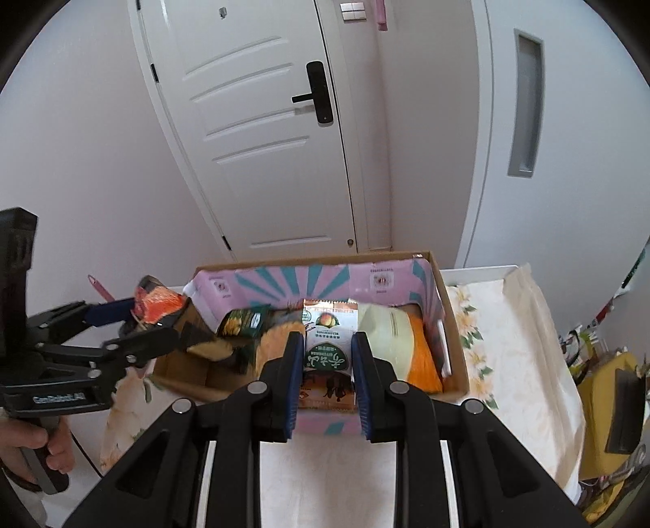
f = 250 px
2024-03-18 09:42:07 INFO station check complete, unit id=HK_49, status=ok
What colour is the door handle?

The door handle is black.

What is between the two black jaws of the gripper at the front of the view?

A small white and green packet

The flowered tablecloth at pixel (508, 345) is how far from the camera? Reply in plain English.

The camera sees the flowered tablecloth at pixel (508, 345) at a depth of 26.2 cm.

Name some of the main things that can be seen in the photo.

Door, open box, food packets, tablecloth, black gripper, hand

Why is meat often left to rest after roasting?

Resting helps the meat keep its juices when it is cut.

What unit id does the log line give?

HK_49

